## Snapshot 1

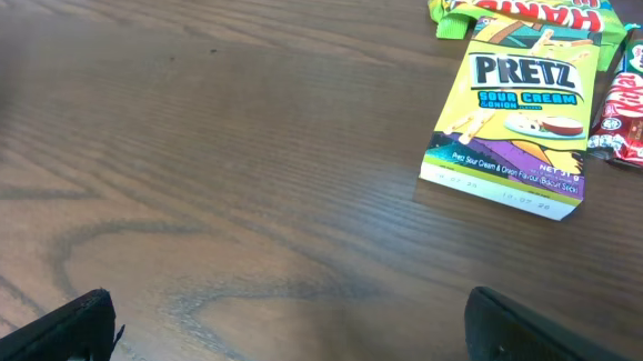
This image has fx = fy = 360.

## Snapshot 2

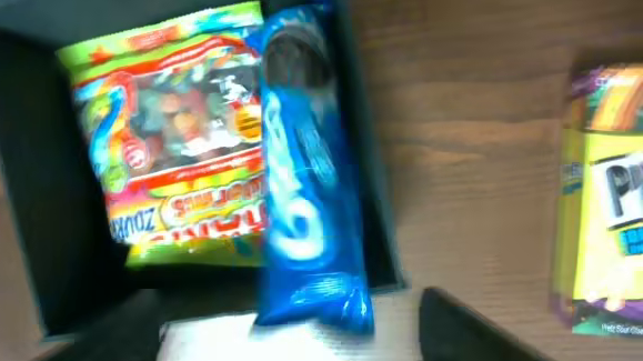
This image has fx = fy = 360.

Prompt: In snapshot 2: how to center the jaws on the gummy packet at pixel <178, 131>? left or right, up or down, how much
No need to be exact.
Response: Centering the claw on the gummy packet at pixel <178, 131> means moving it 7 centimetres left and 1 centimetre up.

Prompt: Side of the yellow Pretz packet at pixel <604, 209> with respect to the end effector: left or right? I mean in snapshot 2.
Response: Aligning the TCP with the yellow Pretz packet at pixel <604, 209> requires a shift to the right.

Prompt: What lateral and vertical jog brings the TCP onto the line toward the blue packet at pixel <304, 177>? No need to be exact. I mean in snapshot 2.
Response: Depth aside, aligning with the blue packet at pixel <304, 177> needs a move of 1 centimetre right and 0 centimetres up.

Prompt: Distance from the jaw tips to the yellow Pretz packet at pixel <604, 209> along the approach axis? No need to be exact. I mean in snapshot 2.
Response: The axial distance from the jaws to the yellow Pretz packet at pixel <604, 209> is 10 centimetres.

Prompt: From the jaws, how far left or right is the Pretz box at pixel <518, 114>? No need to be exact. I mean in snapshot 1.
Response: To line the gripper up with the Pretz box at pixel <518, 114>, it needs to move 13 centimetres right.

